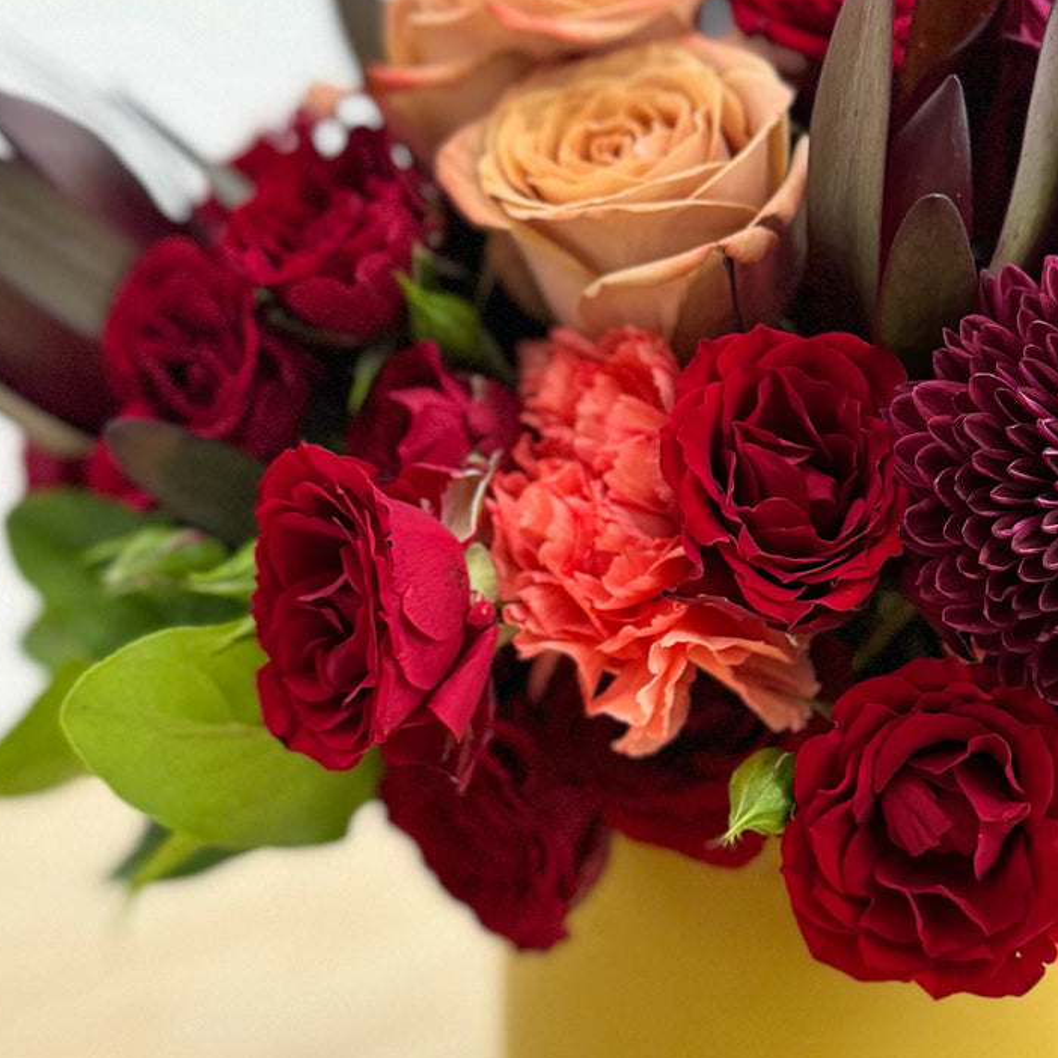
Edge to edge, the peach rose at (641,190) spans 0.075 meters.
Measured point to point, the flower cluster at (788,425) and the ruffled pink carnation at (620,549) are 0.042 meters apart.
Judging from the image, the ruffled pink carnation at (620,549) is about 0.081 meters long.
Relative to the camera, the ruffled pink carnation at (620,549) sits at a depth of 0.566 meters.
